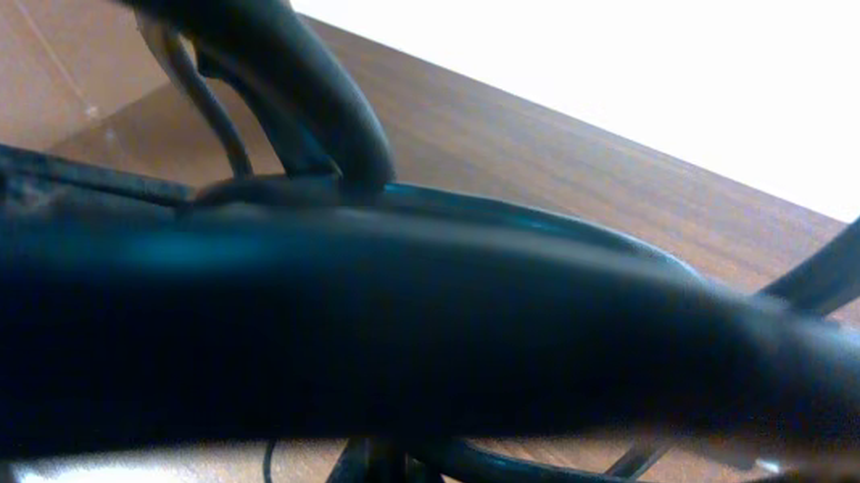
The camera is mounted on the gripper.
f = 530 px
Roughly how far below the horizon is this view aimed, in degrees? 47
